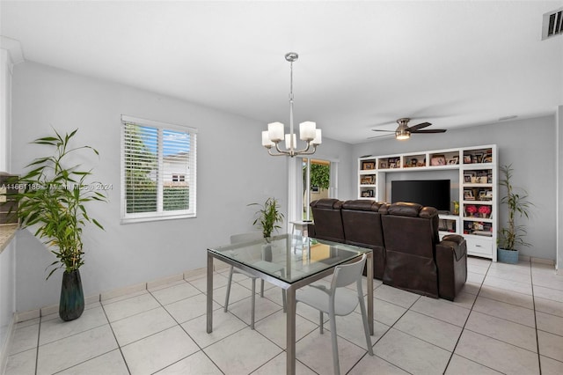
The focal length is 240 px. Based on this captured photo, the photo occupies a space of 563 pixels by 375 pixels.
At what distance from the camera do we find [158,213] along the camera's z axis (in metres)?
3.29

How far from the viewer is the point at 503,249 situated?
14.2 feet

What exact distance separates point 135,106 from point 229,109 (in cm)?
131

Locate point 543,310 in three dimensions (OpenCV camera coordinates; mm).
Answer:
(2794, 1310, 2582)

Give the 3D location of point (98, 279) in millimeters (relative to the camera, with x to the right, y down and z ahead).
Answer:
(-2103, 1054, 2773)

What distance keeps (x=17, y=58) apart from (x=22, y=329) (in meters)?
2.54

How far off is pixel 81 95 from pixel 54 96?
0.22 meters

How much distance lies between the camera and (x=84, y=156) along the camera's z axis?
2713 millimetres

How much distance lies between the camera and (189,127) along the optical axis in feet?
11.6

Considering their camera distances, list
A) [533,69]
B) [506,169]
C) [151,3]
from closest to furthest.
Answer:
[151,3] → [533,69] → [506,169]

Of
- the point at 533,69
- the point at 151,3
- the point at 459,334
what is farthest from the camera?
the point at 533,69

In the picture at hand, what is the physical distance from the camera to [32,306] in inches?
95.0

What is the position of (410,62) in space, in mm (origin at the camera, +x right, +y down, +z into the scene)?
(1299, -1255, 2438)

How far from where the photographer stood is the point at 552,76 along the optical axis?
8.84ft

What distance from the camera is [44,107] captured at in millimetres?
2492

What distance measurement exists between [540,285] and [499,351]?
2153 mm

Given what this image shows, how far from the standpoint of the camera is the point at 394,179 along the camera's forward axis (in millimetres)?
6109

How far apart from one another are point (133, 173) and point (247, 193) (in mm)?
1756

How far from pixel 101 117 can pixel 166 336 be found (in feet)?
8.16

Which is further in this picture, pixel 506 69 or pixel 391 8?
pixel 506 69

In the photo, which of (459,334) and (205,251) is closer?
(459,334)

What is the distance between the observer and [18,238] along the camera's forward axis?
238 cm
